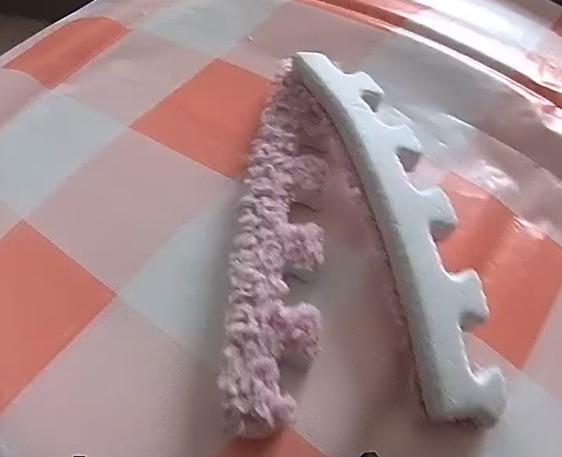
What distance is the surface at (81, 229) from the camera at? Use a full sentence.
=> The distance between the camera and the surface at (81, 229) comes out to 6.3 inches.
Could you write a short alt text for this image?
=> Two notched strips, one fuzzy pink and one smooth white, resting on a checked cloth.
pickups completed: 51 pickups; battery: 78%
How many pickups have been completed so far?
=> 51 pickups
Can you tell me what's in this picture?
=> Two notched strips, one showing a fuzzy pink side and the other a smooth whitish side, lie on a shiny checked cover in orange, pale pink and white.
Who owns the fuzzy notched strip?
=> The photo gives no way to tell who it belongs to.
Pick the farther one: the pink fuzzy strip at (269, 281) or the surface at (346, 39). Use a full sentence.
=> Checking the pink fuzzy strip at (269, 281) against the surface at (346, 39), the farther from the camera turns out to be the surface at (346, 39).
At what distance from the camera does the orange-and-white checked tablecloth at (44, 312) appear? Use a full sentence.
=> The orange-and-white checked tablecloth at (44, 312) sits 5.5 inches from the camera.
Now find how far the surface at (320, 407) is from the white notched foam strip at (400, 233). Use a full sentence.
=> Going straight from the white notched foam strip at (400, 233) to the surface at (320, 407) covers 2.0 inches.
